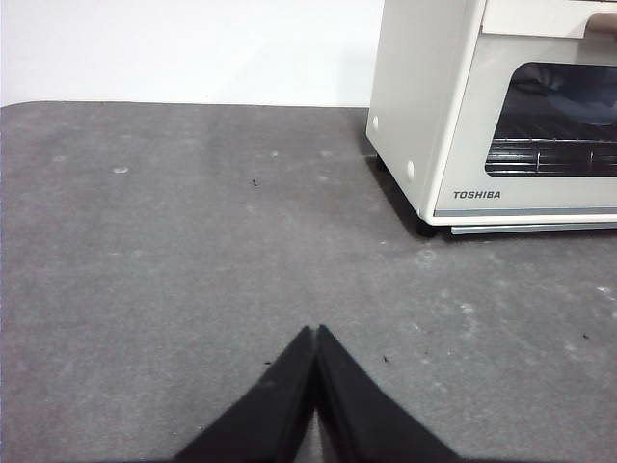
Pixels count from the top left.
Q: How far does the hand need to go straight ahead to be even with the oven at (x=482, y=107)? Measure in centimeters. A rough figure will do. Reply in plain English.
A: It's 23 cm.
Q: How should I move — left/right, up/down — so the gripper aims at the oven at (x=482, y=107)? Measure in centimeters. A rough figure will do. Reply in plain English.
A: It needs 12 cm right and 4 cm up.
